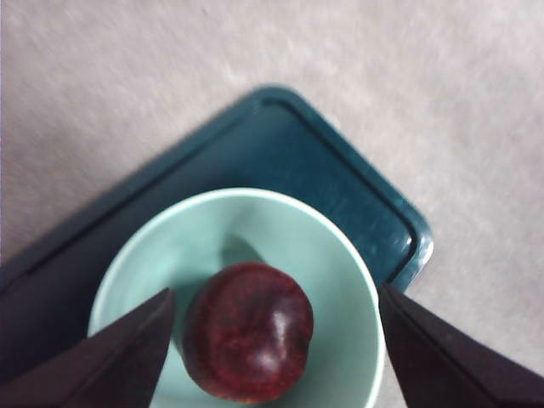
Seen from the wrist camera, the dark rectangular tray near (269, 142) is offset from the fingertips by 0.007 meters left.
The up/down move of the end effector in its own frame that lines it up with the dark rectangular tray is 0.019 meters up.
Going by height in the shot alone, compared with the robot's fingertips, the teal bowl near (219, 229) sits higher.
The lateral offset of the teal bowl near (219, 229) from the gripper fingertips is 0.032 meters left.
